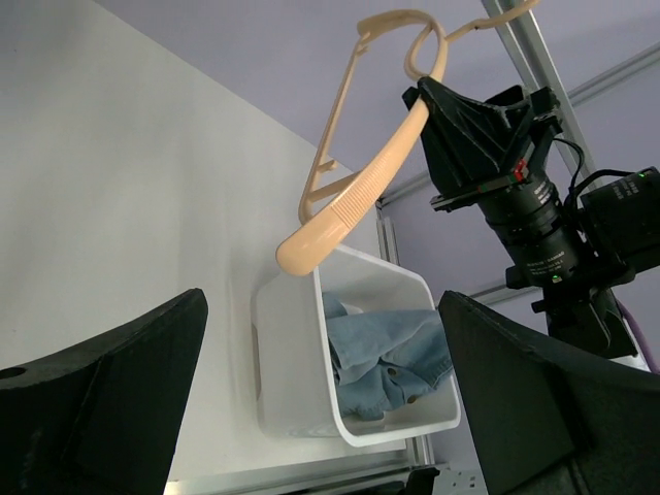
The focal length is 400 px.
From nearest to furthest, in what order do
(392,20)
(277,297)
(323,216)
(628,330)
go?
(323,216) < (628,330) < (392,20) < (277,297)

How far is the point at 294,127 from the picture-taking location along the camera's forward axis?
0.96m

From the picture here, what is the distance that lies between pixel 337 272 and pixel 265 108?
1.451 feet

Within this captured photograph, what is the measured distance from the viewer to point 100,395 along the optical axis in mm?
80

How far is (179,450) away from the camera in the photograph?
0.48m

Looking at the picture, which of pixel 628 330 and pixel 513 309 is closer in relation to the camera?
pixel 628 330

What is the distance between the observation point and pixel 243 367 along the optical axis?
602mm

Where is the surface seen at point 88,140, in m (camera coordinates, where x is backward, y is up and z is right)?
(-0.542, 0.150, -0.331)

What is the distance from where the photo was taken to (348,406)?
2.074 feet

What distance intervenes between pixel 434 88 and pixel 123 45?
23.92 inches

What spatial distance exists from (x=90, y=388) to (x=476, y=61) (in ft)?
3.06

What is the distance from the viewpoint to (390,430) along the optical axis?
558 millimetres

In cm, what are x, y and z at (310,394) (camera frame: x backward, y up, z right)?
(-50.2, -17.9, -2.6)

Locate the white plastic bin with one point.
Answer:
(289, 392)

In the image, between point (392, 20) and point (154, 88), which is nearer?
point (392, 20)

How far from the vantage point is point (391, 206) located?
49.17 inches

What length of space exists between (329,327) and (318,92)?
51.7 cm

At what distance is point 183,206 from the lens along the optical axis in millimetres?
626
